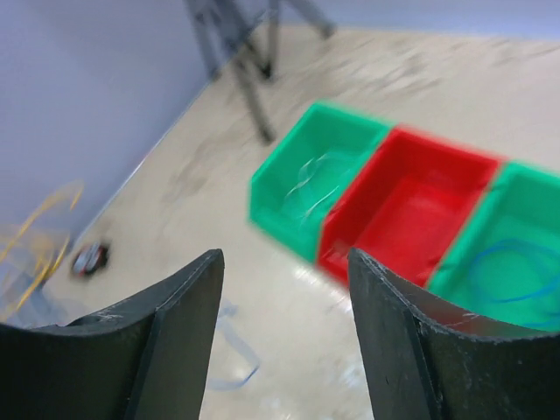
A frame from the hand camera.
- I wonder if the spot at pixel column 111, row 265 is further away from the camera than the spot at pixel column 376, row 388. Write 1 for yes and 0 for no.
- 1
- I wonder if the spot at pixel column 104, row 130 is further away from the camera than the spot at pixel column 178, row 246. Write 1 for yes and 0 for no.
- 1
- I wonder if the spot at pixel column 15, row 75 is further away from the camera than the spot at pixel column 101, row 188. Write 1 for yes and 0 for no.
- 0
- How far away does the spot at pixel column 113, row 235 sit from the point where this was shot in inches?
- 24.0 inches
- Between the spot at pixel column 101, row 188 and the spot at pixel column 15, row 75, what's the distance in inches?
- 9.3 inches
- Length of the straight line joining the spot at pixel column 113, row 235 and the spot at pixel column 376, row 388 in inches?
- 24.0 inches
